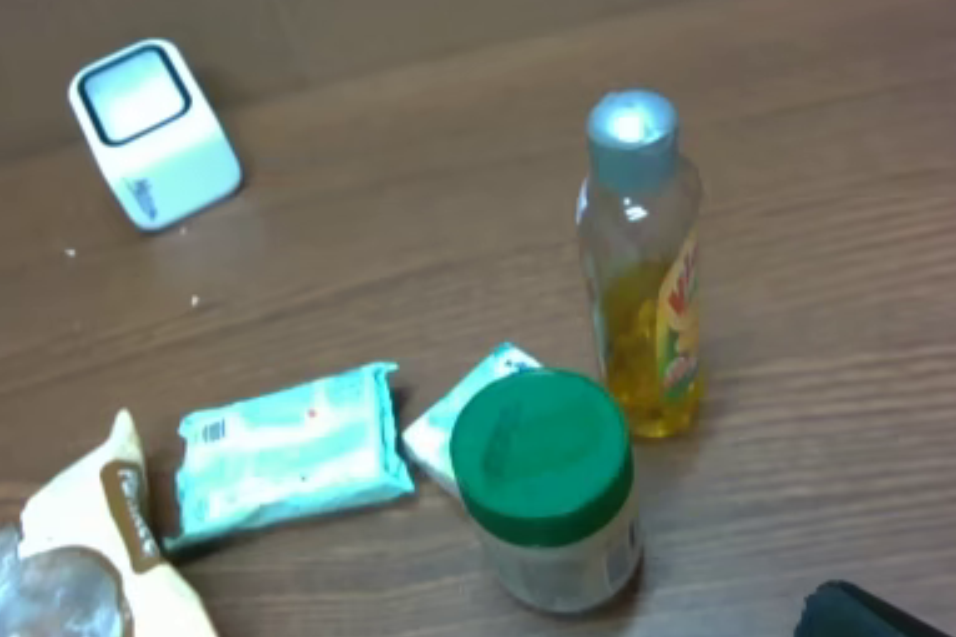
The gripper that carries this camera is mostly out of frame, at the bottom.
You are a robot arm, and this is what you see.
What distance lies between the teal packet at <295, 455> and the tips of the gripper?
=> It measures 308 millimeters.
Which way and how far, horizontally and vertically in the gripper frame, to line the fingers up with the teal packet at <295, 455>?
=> It's 59 millimeters left and 152 millimeters down.
